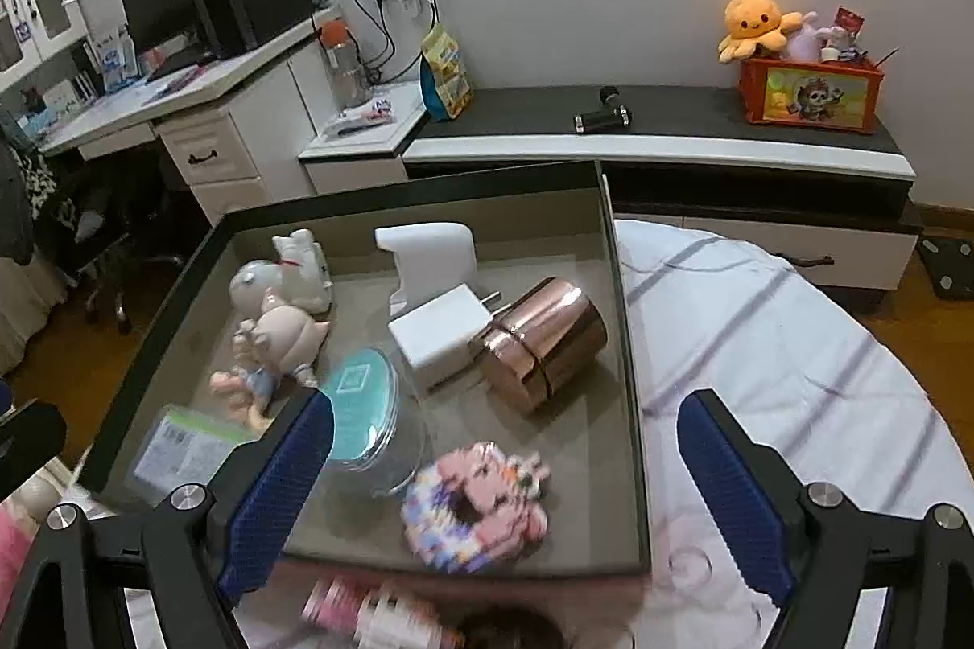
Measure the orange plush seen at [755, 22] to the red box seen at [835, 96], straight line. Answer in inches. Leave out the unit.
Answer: 9.5
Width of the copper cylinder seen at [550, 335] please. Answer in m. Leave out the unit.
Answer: 0.042
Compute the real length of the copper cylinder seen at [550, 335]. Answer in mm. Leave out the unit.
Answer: 60
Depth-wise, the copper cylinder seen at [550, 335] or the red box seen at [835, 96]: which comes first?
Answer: copper cylinder
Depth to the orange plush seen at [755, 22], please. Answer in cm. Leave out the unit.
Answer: 85.9
